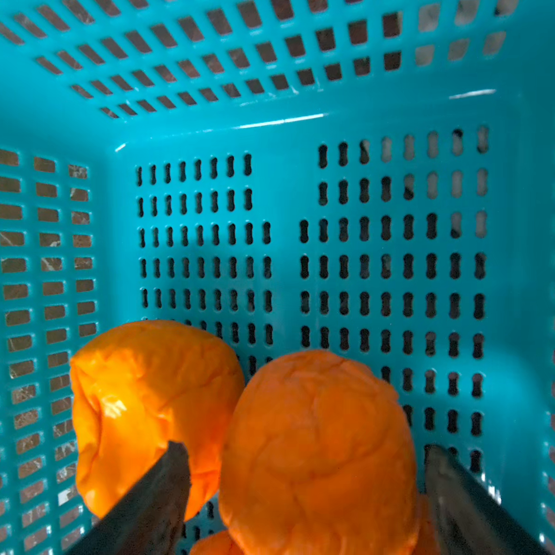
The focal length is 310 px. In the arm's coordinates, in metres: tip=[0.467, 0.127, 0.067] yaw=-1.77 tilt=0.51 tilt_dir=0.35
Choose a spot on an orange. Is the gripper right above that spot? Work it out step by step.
Orange: at (318, 465)
Going straight down, the gripper lands at: (305, 457)
Gap right in the picture ≈ 0.006 m
Gap up in the picture ≈ 0.003 m
Picture right, in the arm's axes = (cos(yaw), sin(yaw)) = (cos(-1.77), sin(-1.77)) = (-0.198, -0.980)
Picture up, in the arm's axes = (-sin(yaw), cos(yaw)) = (0.980, -0.198)
Move = gap right * picture right + gap up * picture up = 0.006 * (-0.198, -0.980) + 0.003 * (0.980, -0.198) = (0.002, -0.006) m
New position = tip + move = (0.467, 0.127) + (0.002, -0.006) = (0.469, 0.121) m
Length of the move = sqrt(0.002^2 + (-0.006)^2) = 0.006 m
Lined up (within 0.02 m)? 0.006 < 0.02, so yes
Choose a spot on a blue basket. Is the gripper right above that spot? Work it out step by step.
Blue basket: at (448, 189)
Going straight down, the gripper lands at: (305, 457)
Gap right in the picture ≈ 0.045 m
Gap up in the picture ≈ 0.082 m
Picture right, in the arm's axes = (cos(yaw), sin(yaw)) = (cos(-1.77), sin(-1.77)) = (-0.198, -0.980)
Picture up, in the arm's axes = (-sin(yaw), cos(yaw)) = (0.980, -0.198)
Move = gap right * picture right + gap up * picture up = 0.045 * (-0.198, -0.980) + 0.082 * (0.980, -0.198) = (0.071, -0.060) m
New position = tip + move = (0.467, 0.127) + (0.071, -0.060) = (0.538, 0.067) m
Length of the move = sqrt(0.071^2 + (-0.060)^2) = 0.093 m
Lined up (within 0.02 m)? 0.093 >= 0.02, so no
